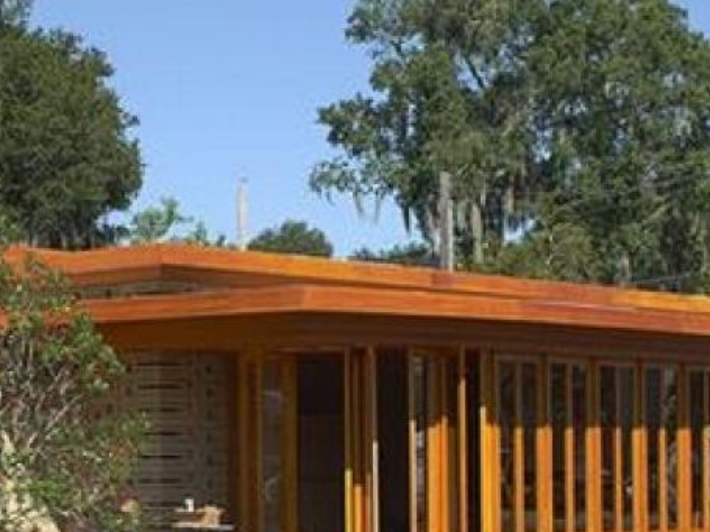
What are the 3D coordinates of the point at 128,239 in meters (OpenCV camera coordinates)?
(-5.22, -0.61, 53.10)

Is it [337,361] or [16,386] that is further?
[337,361]

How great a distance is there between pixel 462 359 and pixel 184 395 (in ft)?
8.48

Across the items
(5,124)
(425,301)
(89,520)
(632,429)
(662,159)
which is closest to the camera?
(89,520)

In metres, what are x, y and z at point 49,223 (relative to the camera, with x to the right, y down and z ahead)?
(-5.82, -0.80, 43.65)

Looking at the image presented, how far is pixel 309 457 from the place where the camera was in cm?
2234

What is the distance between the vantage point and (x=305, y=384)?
2207cm

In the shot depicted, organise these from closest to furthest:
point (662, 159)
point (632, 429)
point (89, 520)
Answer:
point (89, 520), point (632, 429), point (662, 159)

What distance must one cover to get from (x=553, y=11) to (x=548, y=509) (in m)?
33.8

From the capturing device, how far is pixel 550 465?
2225 centimetres

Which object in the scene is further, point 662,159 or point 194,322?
point 662,159

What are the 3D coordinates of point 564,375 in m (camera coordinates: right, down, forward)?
(2.02, 1.06, 22.60)

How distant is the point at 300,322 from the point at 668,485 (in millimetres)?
6554

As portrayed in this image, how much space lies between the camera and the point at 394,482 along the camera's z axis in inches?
876

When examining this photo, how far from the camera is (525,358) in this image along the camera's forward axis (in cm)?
2199

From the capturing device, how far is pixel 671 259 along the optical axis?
183 ft

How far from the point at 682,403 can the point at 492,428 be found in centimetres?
374

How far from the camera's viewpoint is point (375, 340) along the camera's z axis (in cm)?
2001

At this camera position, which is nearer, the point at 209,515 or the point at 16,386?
the point at 16,386

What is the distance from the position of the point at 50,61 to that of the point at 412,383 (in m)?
25.2

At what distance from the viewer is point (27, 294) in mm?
15793

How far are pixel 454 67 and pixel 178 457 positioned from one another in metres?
34.7

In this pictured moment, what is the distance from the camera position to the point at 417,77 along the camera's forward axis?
54.6 metres
